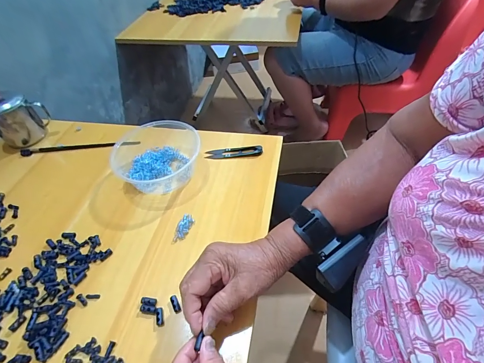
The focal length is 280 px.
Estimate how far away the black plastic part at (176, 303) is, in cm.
33.9
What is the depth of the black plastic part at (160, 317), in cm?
33.1
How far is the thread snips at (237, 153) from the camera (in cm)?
51.2
